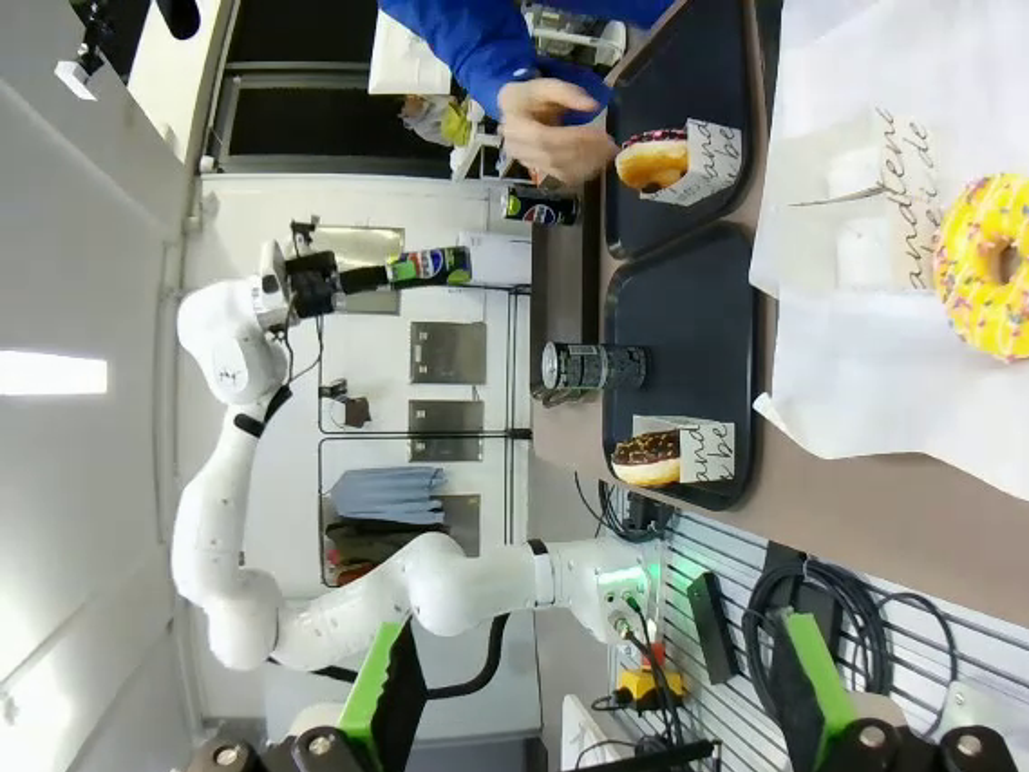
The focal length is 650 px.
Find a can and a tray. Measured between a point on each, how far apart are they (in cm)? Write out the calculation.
Can: at (572, 366), depth ≈ 70.6 cm
Tray: at (684, 306), depth ≈ 65.8 cm
Offset across the image ≈ 12.9 cm
Depth offset = 70.6 − 65.8 = 4.8 cm
Distance = √(offset across the image² + depth offset²) = √(12.9² + 4.8²) = 13.8 cm
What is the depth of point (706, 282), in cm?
61.8
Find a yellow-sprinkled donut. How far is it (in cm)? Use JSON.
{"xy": [1019, 317], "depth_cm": 25.5}
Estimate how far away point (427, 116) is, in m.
3.575
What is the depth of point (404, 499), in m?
4.091
